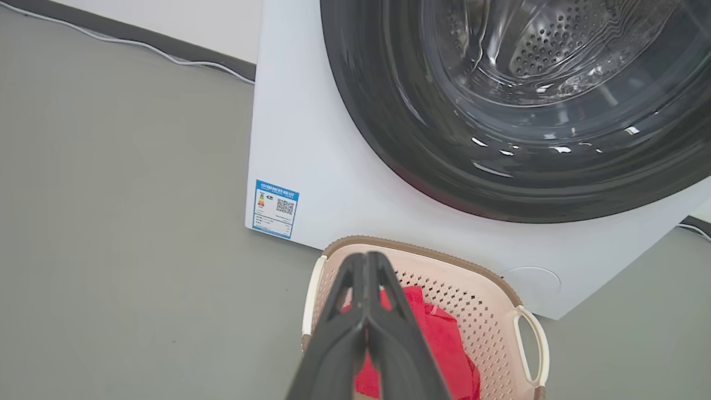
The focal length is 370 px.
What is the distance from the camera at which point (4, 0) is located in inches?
51.33

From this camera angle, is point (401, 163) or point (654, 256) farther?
point (654, 256)

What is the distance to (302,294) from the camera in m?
0.643

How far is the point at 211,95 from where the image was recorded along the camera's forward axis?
1.085 metres

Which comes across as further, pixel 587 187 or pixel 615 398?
pixel 615 398

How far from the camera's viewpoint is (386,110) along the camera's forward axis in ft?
1.585

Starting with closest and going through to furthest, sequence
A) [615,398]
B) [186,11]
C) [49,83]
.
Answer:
[615,398]
[49,83]
[186,11]

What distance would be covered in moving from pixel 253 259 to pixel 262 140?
22.6 cm

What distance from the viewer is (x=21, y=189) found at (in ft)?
2.234

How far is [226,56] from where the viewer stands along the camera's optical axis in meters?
1.252

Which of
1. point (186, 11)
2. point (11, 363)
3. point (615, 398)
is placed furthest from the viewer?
point (186, 11)

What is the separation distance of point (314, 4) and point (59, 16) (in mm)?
1273

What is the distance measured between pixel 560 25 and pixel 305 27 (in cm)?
30.2

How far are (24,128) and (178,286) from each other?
0.541 m

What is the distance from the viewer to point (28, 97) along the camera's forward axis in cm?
88.8

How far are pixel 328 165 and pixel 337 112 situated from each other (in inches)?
3.44

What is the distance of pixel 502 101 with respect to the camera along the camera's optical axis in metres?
0.490

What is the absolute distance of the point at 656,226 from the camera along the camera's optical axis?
1.764 ft

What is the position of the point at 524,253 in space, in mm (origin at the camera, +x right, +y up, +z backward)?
(292, -92, -621)

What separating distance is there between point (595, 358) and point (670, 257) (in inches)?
23.18

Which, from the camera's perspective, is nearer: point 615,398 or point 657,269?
point 615,398

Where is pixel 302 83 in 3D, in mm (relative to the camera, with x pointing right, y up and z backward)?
(-68, 153, -512)

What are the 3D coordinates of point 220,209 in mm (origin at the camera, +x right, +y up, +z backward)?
(-267, -20, -762)
